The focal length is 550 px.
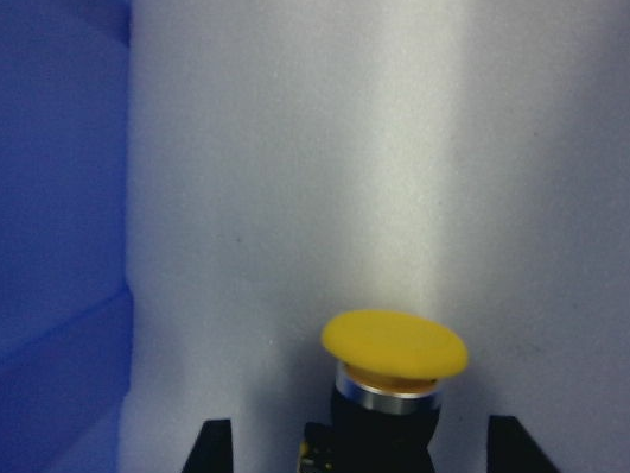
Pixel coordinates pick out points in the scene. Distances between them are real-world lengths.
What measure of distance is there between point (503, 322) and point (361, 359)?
49 mm

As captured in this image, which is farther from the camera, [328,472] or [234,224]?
[234,224]

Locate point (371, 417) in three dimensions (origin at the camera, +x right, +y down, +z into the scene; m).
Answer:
(0.015, 0.047, 0.143)

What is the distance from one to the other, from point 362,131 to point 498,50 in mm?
45

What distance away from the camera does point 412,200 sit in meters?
0.164

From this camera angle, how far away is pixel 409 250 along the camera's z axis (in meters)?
0.165

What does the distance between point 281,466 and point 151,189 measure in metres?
0.095

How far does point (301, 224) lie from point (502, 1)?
0.085 m

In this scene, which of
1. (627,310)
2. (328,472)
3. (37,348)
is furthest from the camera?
(627,310)

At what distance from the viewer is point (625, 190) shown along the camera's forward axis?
0.160 metres

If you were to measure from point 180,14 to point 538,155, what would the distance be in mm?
111

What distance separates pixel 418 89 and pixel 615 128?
58mm

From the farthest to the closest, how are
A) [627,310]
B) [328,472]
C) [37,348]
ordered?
[627,310], [328,472], [37,348]

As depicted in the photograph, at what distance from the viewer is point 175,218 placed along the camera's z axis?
166mm

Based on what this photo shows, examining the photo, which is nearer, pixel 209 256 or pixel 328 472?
pixel 328 472

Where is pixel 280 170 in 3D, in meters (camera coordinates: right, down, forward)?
(-0.010, -0.020, 0.164)

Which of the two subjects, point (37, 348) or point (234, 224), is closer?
point (37, 348)

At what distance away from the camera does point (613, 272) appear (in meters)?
0.163

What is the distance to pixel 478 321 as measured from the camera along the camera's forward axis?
0.166 metres

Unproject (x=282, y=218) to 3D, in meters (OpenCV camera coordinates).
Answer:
(-0.010, -0.006, 0.166)

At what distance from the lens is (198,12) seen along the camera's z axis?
16.0 cm

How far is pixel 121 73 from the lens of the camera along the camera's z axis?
0.156 metres

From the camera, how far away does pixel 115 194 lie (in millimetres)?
158
